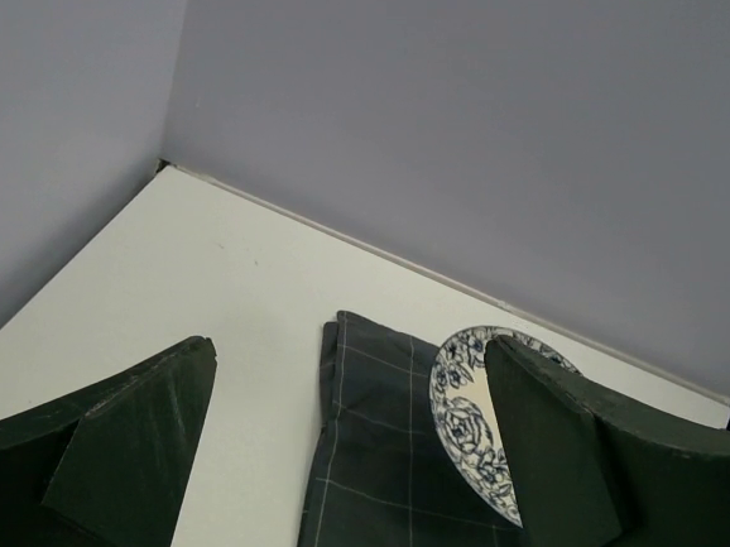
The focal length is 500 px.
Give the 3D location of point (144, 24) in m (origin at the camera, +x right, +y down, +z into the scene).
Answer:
(-0.248, -0.279, 0.561)

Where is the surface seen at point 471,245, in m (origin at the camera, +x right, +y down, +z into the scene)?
(0.175, -0.045, 0.813)

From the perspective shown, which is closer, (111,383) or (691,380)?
(111,383)

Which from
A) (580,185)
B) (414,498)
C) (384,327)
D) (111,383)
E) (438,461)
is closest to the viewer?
(111,383)

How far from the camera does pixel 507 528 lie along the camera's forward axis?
505mm

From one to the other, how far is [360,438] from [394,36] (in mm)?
501

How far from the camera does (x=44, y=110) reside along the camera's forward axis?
0.438m

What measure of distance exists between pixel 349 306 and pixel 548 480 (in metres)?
0.586

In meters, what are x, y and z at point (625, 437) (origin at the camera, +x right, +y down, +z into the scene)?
(0.038, 0.024, 0.071)

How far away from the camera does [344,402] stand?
0.533 metres

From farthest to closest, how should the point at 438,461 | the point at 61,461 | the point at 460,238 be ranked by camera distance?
the point at 460,238, the point at 438,461, the point at 61,461

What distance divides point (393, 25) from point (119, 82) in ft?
1.110

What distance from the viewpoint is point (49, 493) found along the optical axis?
0.242 ft

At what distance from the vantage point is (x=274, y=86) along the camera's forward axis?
70.1cm

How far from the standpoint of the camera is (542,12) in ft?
2.008

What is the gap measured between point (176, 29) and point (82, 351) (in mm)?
438

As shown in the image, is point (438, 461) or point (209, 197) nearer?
point (438, 461)

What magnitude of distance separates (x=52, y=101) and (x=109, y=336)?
0.222 metres

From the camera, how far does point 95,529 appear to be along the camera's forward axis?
86 millimetres

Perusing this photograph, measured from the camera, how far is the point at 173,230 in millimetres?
650

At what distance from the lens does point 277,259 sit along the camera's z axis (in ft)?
2.277

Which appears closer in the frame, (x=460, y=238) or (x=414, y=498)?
(x=414, y=498)

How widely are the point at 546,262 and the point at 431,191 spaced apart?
23.1cm
